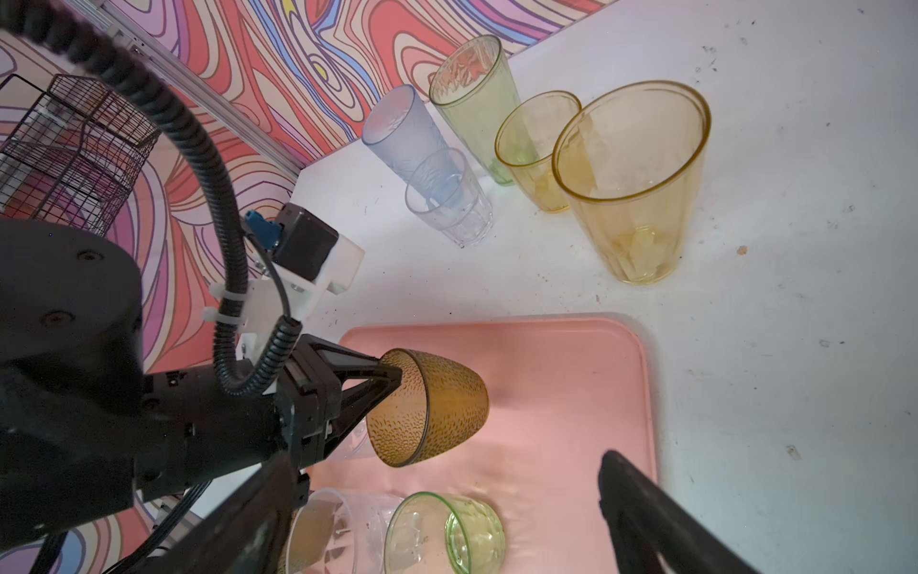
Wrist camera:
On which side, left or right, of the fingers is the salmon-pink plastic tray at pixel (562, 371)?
right
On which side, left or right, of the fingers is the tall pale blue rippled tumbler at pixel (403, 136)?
left
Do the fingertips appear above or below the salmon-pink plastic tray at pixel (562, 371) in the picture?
below
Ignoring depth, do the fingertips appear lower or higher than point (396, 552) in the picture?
higher
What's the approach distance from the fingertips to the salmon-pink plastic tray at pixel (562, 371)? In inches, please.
6 in
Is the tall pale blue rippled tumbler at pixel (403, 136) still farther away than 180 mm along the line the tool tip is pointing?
yes
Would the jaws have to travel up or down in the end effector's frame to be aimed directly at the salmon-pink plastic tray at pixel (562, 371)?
down
